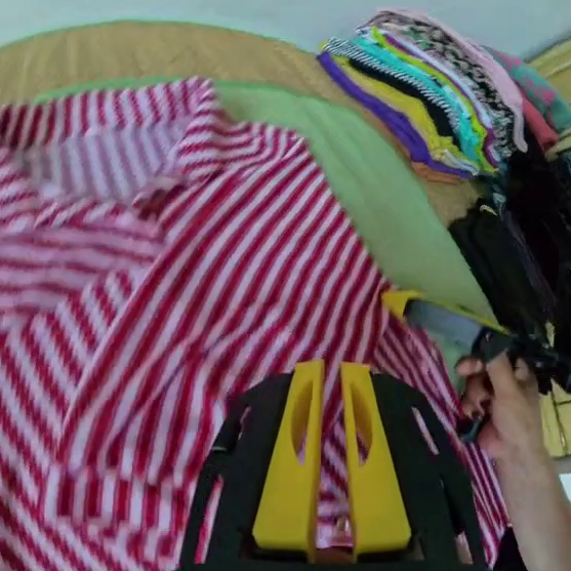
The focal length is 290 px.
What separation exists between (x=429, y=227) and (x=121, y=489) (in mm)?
500

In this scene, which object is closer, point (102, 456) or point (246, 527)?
point (246, 527)

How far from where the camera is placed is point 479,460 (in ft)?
0.785

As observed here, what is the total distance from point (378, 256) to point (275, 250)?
5.38 inches

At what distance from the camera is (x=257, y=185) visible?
0.277m

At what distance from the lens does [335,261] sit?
0.273 meters

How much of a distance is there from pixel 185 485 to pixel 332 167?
1.218 ft

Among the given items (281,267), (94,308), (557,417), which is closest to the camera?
(94,308)

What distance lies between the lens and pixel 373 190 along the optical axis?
394 millimetres

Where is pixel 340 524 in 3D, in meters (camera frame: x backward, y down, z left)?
(-0.152, 0.166, -0.035)

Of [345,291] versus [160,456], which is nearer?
[160,456]

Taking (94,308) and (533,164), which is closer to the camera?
(94,308)

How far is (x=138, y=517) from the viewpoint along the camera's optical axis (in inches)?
4.48

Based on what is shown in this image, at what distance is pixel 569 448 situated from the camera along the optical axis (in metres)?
0.885

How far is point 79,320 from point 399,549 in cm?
19.4

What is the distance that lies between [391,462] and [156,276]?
0.180 metres

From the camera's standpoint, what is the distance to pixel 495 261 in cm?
49.0

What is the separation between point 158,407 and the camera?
15.0 cm

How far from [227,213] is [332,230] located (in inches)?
4.21

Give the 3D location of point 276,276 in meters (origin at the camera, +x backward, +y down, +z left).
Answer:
(-0.235, -0.008, 0.008)

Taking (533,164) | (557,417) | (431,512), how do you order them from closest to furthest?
(431,512), (533,164), (557,417)

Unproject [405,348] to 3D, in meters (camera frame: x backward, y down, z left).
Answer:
(-0.264, 0.058, -0.119)

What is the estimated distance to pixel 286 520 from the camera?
0.053 meters
